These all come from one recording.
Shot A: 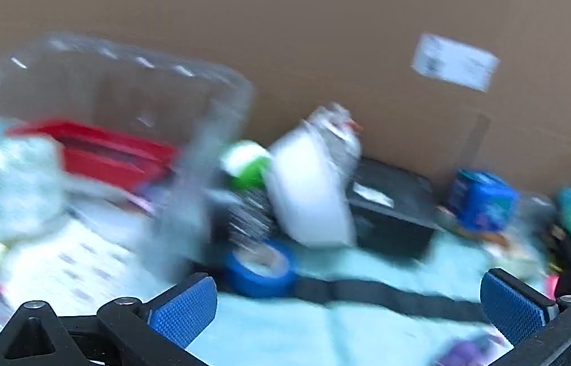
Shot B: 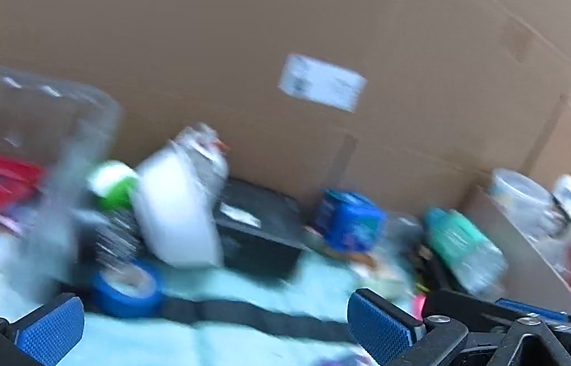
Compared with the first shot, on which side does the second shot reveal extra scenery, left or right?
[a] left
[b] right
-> b
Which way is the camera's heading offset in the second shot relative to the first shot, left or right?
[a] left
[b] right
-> b
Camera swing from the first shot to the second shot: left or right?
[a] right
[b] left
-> a
